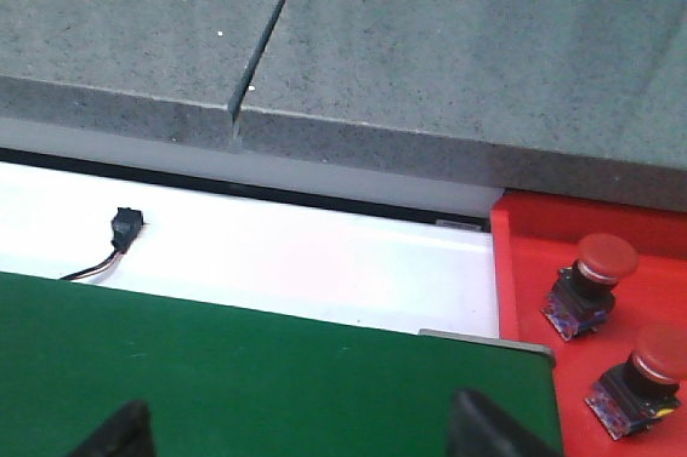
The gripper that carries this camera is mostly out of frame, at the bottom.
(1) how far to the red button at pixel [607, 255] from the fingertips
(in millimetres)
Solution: 346 mm
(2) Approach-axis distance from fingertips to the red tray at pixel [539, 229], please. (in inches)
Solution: 15.1 in
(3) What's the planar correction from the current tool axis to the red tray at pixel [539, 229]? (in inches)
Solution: right: 7.8 in and down: 2.7 in
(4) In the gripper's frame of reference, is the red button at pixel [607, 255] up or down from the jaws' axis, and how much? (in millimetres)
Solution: down: 54 mm
